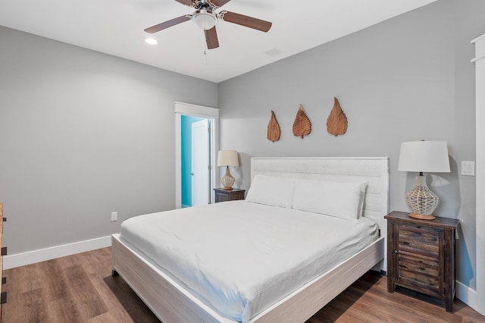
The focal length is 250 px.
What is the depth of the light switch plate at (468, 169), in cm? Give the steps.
Opposite edges: (468, 160), (468, 175)
True size ≈ 12.9 cm
Apparent size = 175 - 160 = 15 px
Distance = focal length · true size / apparent size = 250 · 12.9 / 15 = 215.0 cm
